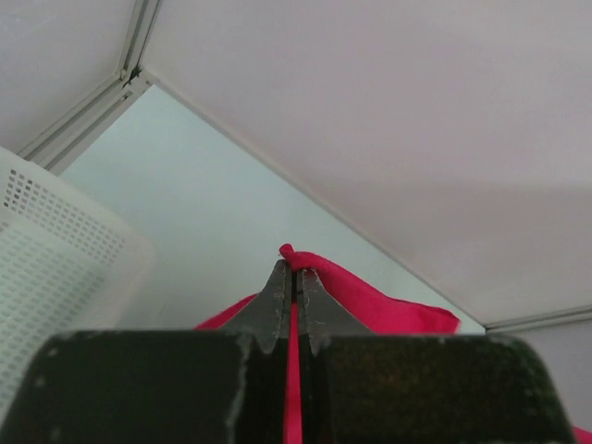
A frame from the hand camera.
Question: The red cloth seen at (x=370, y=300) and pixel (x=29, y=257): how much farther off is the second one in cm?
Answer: about 33.8cm

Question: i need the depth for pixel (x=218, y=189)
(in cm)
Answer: about 73.3cm

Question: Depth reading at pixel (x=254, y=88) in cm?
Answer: about 70.9cm

